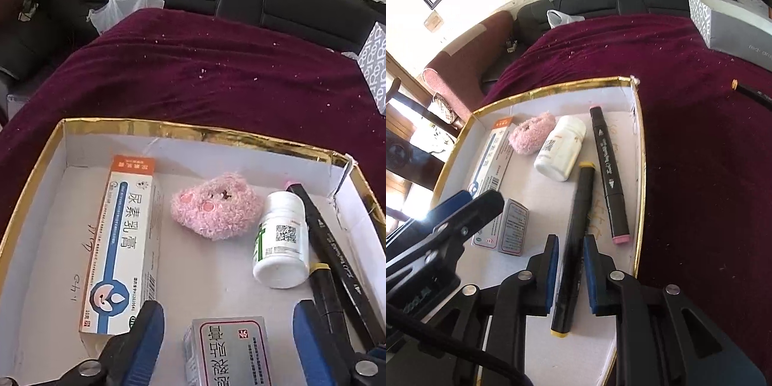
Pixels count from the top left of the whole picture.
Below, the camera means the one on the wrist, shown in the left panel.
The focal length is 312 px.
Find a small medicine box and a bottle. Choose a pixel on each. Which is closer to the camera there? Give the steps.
Small medicine box: pixel (231, 369), depth ≈ 11.9 cm
Bottle: pixel (278, 240), depth ≈ 17.4 cm
Compare the depths: 11.9 < 17.4
Answer: small medicine box
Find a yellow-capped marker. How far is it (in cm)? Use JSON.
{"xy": [328, 293], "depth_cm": 18.0}
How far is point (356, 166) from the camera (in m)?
0.225
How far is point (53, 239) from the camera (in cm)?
16.7
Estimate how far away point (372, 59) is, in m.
0.437
